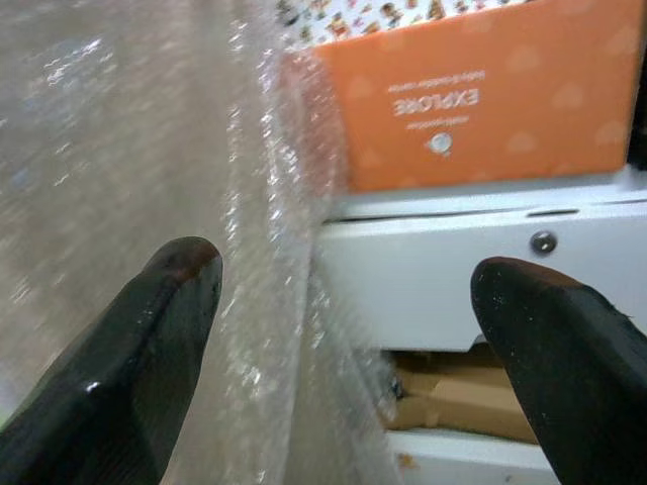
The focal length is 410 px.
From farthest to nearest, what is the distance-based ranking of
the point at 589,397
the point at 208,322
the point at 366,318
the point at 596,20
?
the point at 366,318, the point at 596,20, the point at 208,322, the point at 589,397

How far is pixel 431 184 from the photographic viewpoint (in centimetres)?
35.4

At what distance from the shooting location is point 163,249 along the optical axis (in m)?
0.088

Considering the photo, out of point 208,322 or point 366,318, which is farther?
point 366,318

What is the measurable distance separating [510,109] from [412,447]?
0.382 meters

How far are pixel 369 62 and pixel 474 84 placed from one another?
0.081 m

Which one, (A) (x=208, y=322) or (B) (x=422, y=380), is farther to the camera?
(B) (x=422, y=380)

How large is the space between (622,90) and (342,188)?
0.217 metres

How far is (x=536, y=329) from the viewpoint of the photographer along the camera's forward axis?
77 mm

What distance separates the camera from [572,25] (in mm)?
280

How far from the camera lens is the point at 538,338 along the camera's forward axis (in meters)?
0.076

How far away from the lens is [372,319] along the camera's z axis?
15.75 inches

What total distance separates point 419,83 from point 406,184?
0.083 meters

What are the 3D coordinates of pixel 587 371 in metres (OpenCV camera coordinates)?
(0.040, 0.020, 0.063)

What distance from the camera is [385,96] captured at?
1.080 ft

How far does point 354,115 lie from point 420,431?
0.375 metres

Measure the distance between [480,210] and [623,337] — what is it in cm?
30.8

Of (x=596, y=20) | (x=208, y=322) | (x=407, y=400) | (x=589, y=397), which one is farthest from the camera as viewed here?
(x=407, y=400)

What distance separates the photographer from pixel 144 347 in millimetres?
60

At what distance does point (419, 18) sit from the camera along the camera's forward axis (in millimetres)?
324

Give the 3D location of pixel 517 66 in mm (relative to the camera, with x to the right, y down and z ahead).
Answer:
(137, -127, 298)

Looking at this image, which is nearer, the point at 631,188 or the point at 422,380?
the point at 631,188

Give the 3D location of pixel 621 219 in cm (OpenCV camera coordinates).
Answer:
(22.0, -1.6, 30.9)
